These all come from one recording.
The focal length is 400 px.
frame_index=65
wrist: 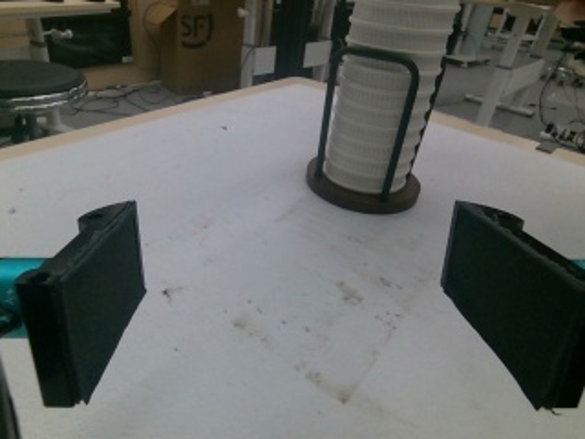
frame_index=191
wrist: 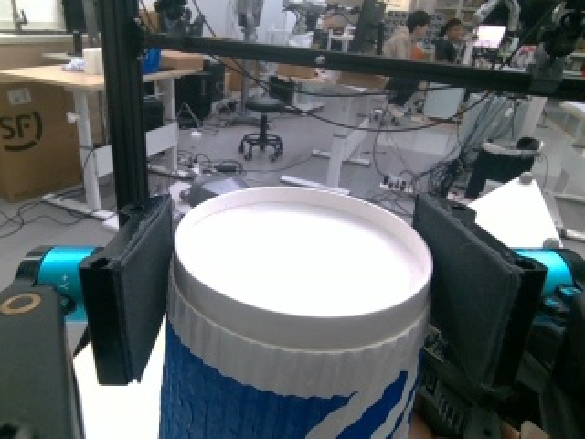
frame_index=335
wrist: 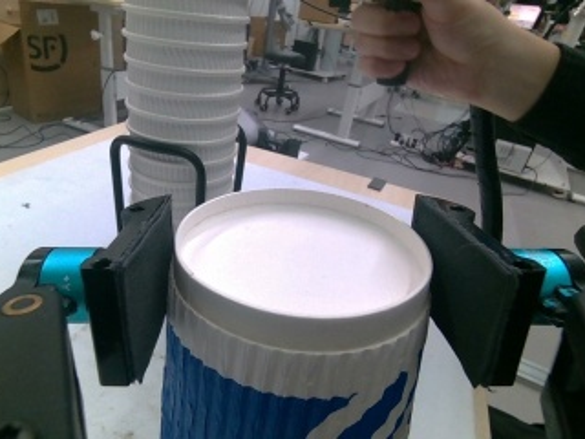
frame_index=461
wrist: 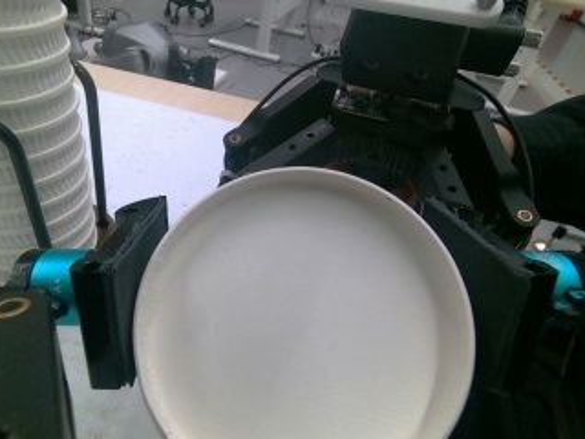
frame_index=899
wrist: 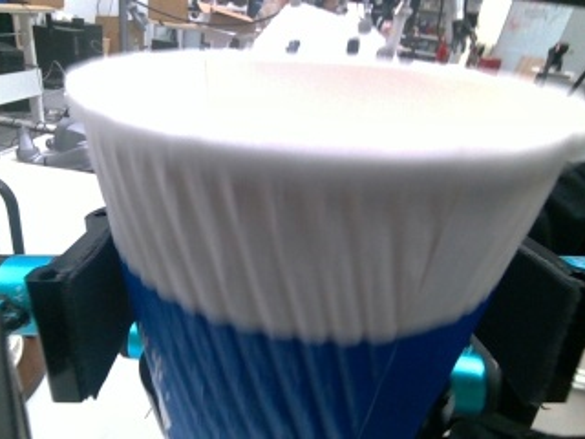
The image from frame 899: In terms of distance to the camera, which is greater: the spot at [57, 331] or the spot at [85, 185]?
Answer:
The spot at [85, 185].
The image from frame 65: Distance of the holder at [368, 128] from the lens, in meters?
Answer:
Roughly 0.324 m.
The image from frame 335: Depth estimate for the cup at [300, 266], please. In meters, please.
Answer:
Roughly 0.091 m.
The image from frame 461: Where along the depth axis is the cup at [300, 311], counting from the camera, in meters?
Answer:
Roughly 0.077 m.
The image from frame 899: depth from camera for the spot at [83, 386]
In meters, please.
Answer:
Roughly 0.068 m.
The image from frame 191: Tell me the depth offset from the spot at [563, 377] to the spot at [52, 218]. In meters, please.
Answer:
Roughly 1.907 m.
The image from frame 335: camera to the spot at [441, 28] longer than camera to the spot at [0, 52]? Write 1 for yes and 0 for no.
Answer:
0
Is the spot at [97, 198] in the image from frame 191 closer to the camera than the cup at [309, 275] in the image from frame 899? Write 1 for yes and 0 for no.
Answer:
0
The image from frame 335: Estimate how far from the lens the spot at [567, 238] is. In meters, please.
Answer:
Roughly 2.056 m.
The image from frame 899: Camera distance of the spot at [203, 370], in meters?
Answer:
Roughly 0.060 m.
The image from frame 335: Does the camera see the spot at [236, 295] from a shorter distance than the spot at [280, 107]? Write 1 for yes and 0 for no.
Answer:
1
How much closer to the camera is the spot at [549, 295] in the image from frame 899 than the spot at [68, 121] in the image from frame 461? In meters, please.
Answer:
0.124 m.
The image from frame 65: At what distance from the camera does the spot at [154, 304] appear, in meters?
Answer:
Roughly 0.228 m.
